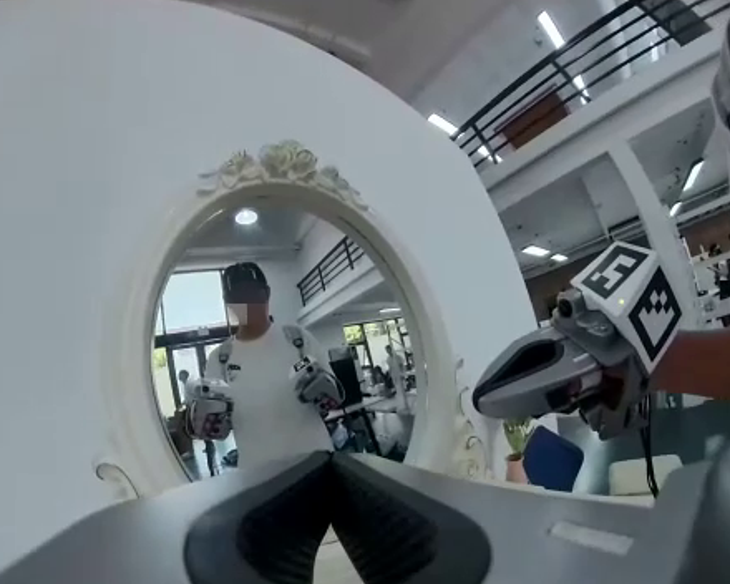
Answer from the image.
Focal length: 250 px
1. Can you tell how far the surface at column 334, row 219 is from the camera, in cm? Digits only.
46.7
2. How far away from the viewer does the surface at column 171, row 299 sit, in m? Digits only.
0.261
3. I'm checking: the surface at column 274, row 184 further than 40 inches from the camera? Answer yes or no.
no
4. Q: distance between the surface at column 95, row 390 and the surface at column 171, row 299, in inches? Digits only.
5.6
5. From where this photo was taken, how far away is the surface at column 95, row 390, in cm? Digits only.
15.9
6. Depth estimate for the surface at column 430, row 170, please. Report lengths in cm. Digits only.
79.7
